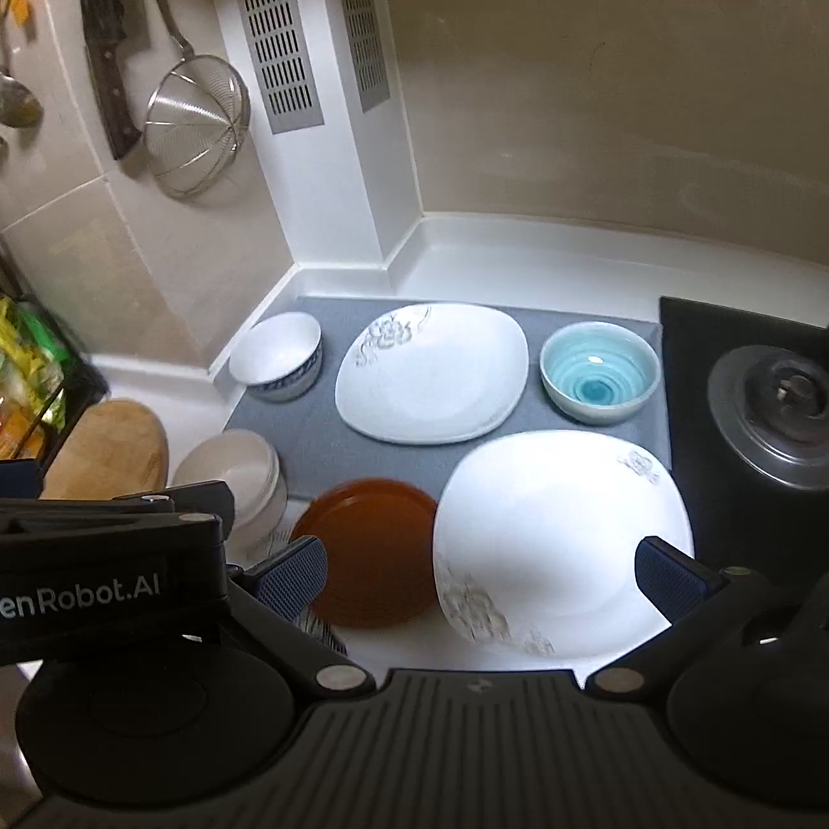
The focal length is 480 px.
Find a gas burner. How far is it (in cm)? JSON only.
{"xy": [784, 416], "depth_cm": 41.4}
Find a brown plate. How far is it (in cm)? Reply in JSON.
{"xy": [373, 525], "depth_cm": 41.5}
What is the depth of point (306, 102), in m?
0.425
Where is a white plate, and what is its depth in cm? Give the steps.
Location: (430, 372)
Endpoints: (338, 374), (527, 374)
Apparent size = 527 − 338 = 189 px
Actual size ≈ 20.6 cm
Distance = focal length × actual size ÷ apparent size = 480 × 20.6 ÷ 189 = 52.3 cm
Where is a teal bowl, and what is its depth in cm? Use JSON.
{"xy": [599, 372], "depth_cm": 50.4}
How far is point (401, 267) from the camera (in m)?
0.642
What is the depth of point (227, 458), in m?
0.451
